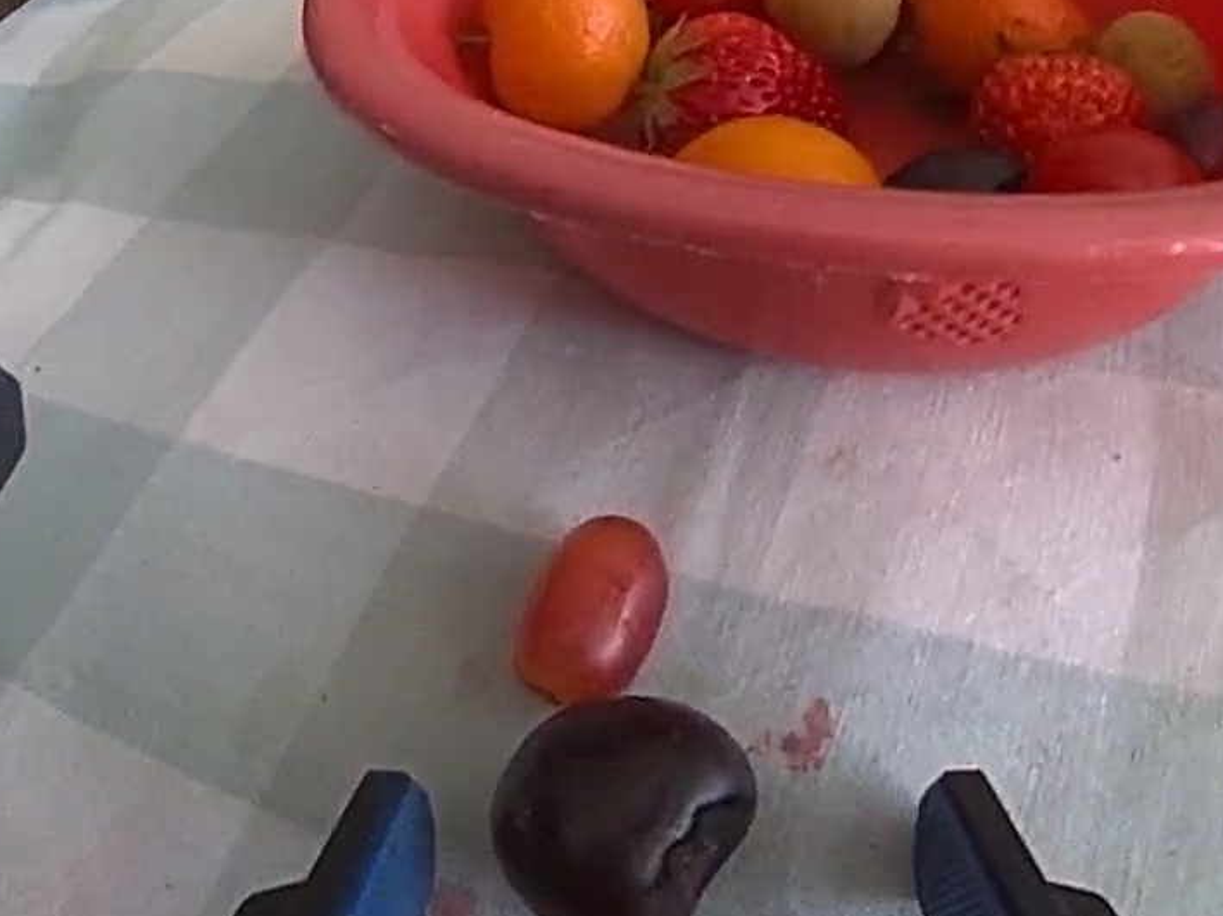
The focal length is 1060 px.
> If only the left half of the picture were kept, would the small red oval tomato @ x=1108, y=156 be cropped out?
yes
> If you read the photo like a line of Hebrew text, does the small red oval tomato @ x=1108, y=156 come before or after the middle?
before
